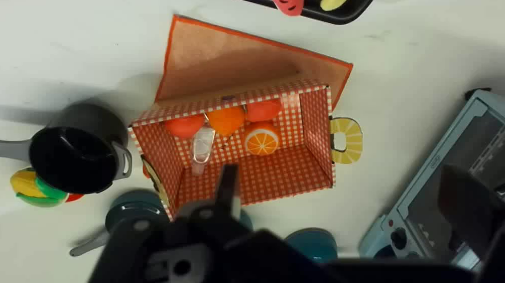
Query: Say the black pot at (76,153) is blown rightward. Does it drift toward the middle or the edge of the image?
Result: The middle
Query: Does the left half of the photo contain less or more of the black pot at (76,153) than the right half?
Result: More
